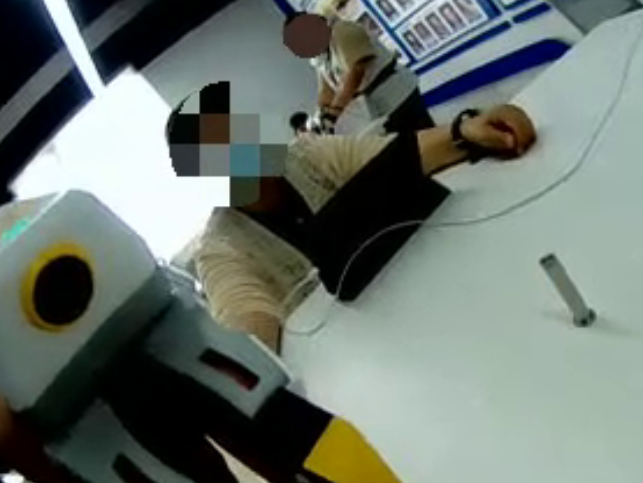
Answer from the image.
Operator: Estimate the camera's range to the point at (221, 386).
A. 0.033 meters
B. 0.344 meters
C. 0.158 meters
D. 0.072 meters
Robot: C.
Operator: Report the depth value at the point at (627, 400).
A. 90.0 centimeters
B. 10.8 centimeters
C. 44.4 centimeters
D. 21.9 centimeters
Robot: D.
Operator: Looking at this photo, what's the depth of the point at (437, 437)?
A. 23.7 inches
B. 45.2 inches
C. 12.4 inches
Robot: C.
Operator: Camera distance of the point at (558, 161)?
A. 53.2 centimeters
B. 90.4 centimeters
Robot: A.
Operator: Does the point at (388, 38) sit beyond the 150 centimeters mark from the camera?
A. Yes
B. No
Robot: A.
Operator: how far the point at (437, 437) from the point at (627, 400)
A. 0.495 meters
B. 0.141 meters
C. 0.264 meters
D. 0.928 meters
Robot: B.
